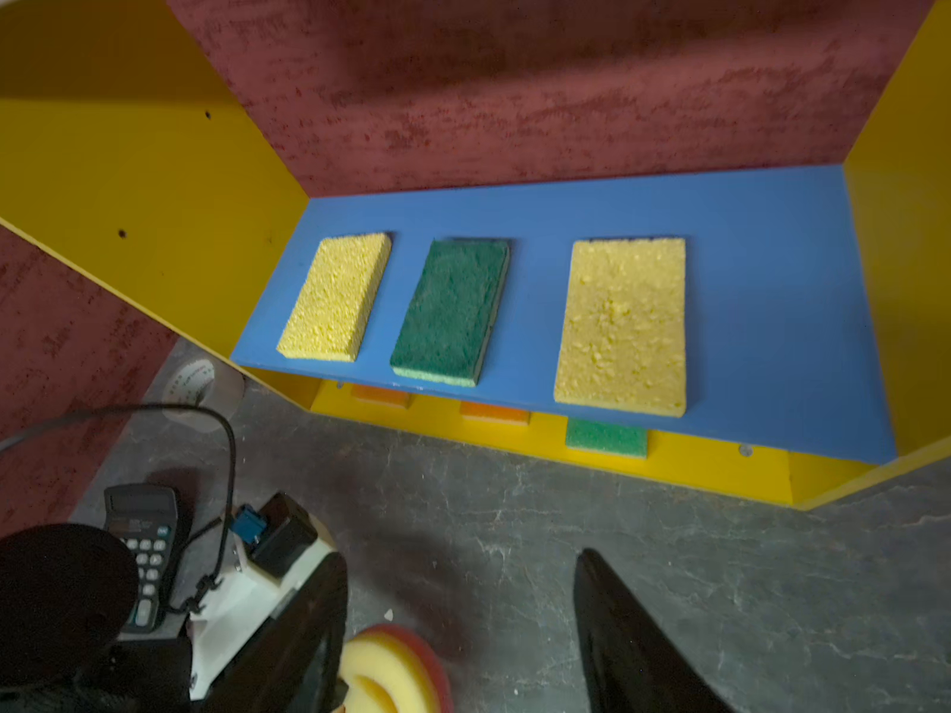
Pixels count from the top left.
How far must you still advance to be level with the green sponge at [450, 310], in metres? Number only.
0.227
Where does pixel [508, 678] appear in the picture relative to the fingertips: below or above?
below
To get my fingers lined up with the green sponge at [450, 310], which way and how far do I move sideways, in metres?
right by 0.001
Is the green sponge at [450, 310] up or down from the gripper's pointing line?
down
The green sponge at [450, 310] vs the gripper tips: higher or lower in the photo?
higher
